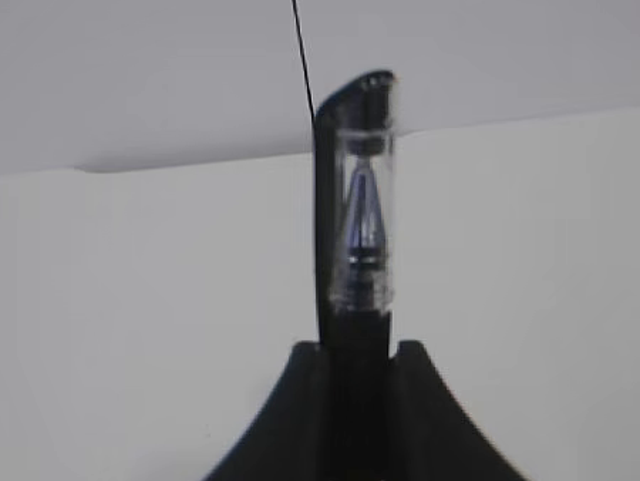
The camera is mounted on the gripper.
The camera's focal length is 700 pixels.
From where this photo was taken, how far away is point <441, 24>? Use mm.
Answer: 686
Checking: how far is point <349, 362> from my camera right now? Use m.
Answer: 0.112
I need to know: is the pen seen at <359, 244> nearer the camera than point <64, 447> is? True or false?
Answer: true
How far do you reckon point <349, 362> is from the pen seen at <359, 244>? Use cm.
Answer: 1.9
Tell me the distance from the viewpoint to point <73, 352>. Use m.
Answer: 0.579
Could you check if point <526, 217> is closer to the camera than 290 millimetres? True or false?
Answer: false
